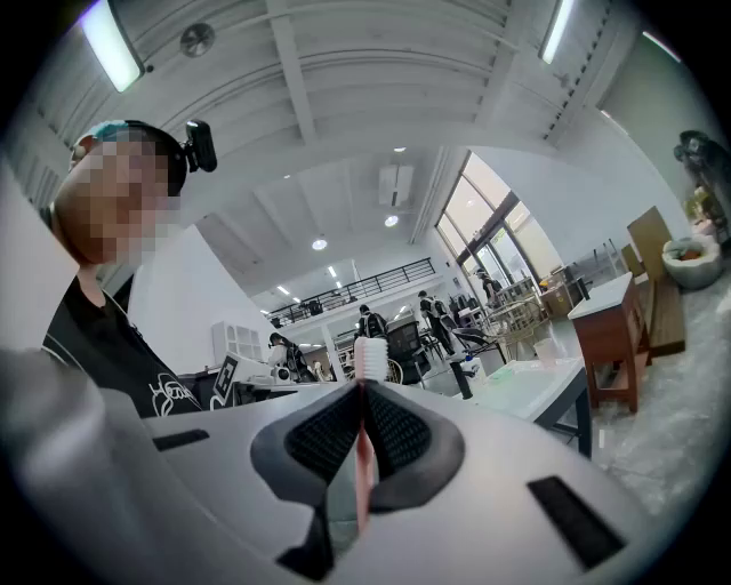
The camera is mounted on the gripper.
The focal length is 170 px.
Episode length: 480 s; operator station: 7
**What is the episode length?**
480 s

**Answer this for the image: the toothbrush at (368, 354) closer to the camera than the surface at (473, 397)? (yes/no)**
Yes.

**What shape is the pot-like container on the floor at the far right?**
It is rounded, like a bowl.

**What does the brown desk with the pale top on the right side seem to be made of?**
Its brown body seems to be made of wood.

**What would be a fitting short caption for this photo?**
Gripper holding a toothbrush in a workshop

